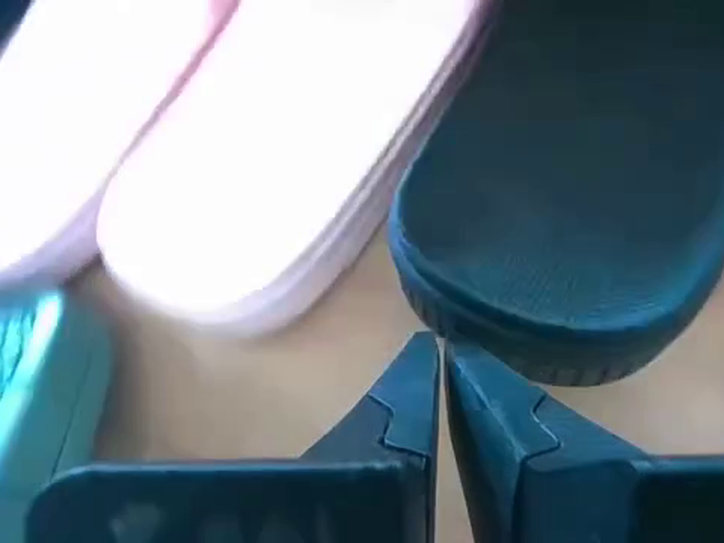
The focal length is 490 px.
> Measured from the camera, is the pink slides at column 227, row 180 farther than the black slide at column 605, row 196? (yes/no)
yes
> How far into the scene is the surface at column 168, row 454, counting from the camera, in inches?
6.2
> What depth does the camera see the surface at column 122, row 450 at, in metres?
0.164
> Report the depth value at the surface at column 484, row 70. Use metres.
0.140
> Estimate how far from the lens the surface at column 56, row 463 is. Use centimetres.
13.5
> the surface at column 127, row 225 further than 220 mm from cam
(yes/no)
no
